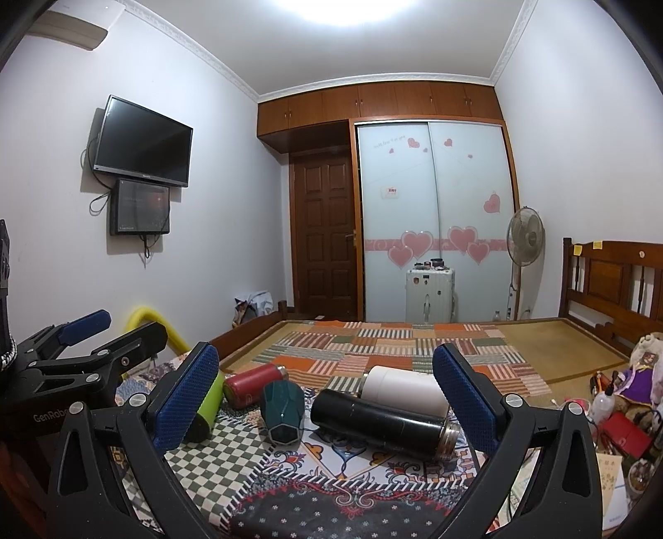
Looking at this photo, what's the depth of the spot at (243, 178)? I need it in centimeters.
217.5 cm

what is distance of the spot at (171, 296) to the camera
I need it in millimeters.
1385 mm

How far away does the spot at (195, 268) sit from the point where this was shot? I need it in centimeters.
161.9 cm

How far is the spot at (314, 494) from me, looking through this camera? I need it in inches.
8.2 in

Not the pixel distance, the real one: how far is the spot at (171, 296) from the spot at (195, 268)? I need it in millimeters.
300 mm

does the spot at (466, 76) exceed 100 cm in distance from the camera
yep

